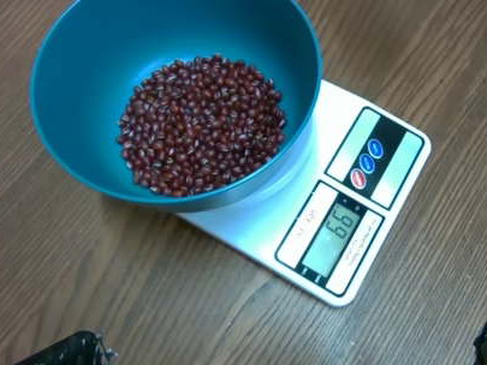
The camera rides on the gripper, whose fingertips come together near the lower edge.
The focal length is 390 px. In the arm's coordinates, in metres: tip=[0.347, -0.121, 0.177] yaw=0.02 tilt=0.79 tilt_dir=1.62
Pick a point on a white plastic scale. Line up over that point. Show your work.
White plastic scale: pixel (309, 226)
Where the gripper would land: (301, 354)
Gap right in the image ≈ 0.006 m
Gap up in the image ≈ 0.086 m
Image right, in the arm's axes = (cos(yaw), sin(yaw)) = (cos(0.02), sin(0.02)) = (1.000, 0.020)
Image up, in the arm's axes = (-sin(yaw), cos(yaw)) = (-0.020, 1.000)
Move = gap right × image right + gap up × image up = 0.006 × (1.000, 0.020) + 0.086 × (-0.020, 1.000) = (0.004, 0.086) m
Goal = tip + move = (0.347, -0.121) + (0.004, 0.086) = (0.351, -0.035) m
Length of the move = √(0.004² + 0.086²) = 0.086 m
Lined up before the move (within 0.02 m)? 0.086 ≥ 0.02, so no
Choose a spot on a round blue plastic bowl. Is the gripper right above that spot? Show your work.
Round blue plastic bowl: pixel (114, 37)
Where the gripper would land: (301, 354)
Gap right in the image ≈ -0.127 m
Gap up in the image ≈ 0.204 m
Image right, in the arm's axes = (cos(yaw), sin(yaw)) = (cos(0.02), sin(0.02)) = (1.000, 0.020)
Image up, in the arm's axes = (-sin(yaw), cos(yaw)) = (-0.020, 1.000)
Move = gap right × image right + gap up × image up = -0.127 × (1.000, 0.020) + 0.204 × (-0.020, 1.000) = (-0.131, 0.201) m
Goal = tip + move = (0.347, -0.121) + (-0.131, 0.201) = (0.216, 0.080) m
Length of the move = √((-0.131)² + 0.201²) = 0.240 m
Lined up (within 0.02 m)? 0.240 ≥ 0.02, so no
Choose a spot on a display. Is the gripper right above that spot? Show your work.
Display: pixel (338, 226)
Where the gripper would land: (301, 354)
Gap right in the image ≈ 0.026 m
Gap up in the image ≈ 0.087 m
Image right, in the arm's axes = (cos(yaw), sin(yaw)) = (cos(0.02), sin(0.02)) = (1.000, 0.020)
Image up, in the arm's axes = (-sin(yaw), cos(yaw)) = (-0.020, 1.000)
Move = gap right × image right + gap up × image up = 0.026 × (1.000, 0.020) + 0.087 × (-0.020, 1.000) = (0.024, 0.088) m
Goal = tip + move = (0.347, -0.121) + (0.024, 0.088) = (0.371, -0.033) m
Length of the move = √(0.024² + 0.088²) = 0.091 m
Lined up (within 0.02 m)? 0.091 ≥ 0.02, so no
